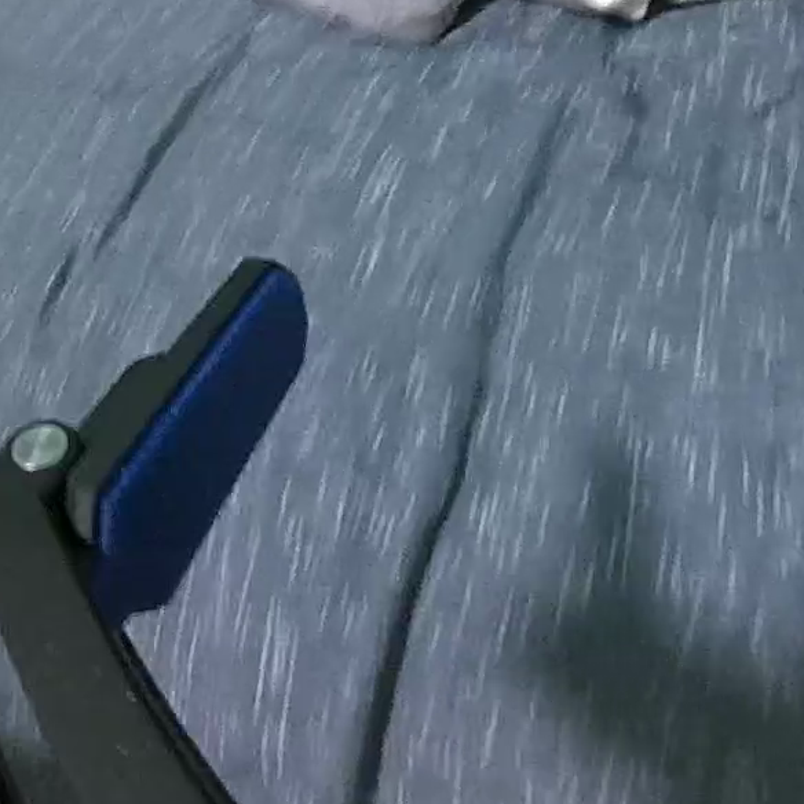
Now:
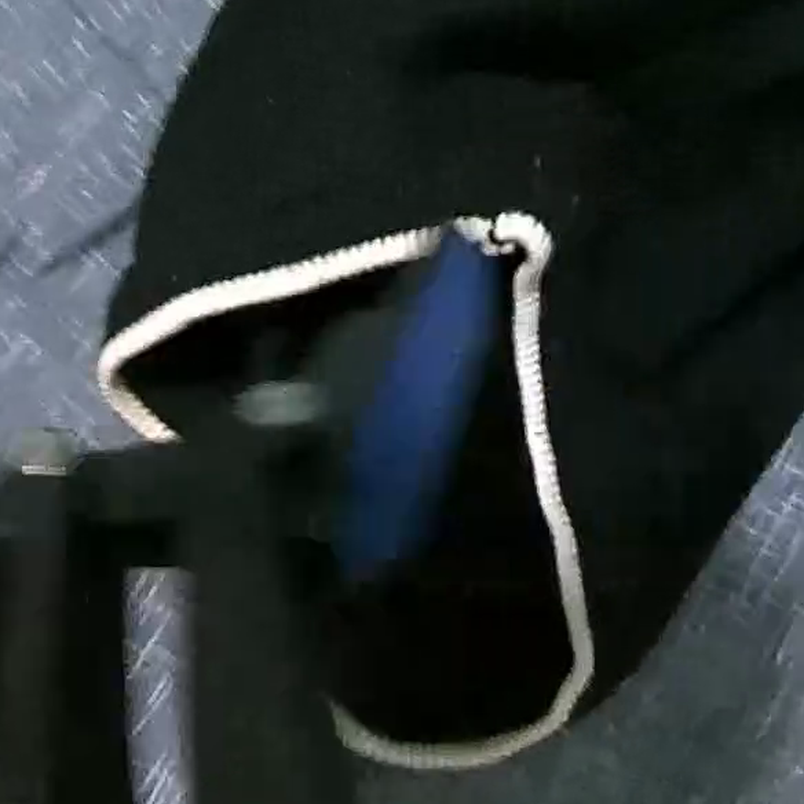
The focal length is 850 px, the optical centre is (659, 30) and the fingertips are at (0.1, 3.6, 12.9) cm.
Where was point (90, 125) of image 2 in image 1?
[104, 140]
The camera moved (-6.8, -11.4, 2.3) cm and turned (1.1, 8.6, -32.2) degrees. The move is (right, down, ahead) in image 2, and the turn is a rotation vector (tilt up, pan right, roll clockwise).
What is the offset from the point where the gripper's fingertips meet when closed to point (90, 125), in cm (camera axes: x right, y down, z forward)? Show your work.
In image 1: (104, 140)
Lens distortion: too large to triangulate
Depth ~ 21.8 cm
Right of the camera ~ -17.6 cm
Down from the camera ~ 3.0 cm
From the fingertips = (right, down, depth) - fingertips = (-17.6, 3.0, 21.8) - (0.1, 3.6, 12.9) = (-17.7, -0.6, 8.9) cm
Between the fingers? no
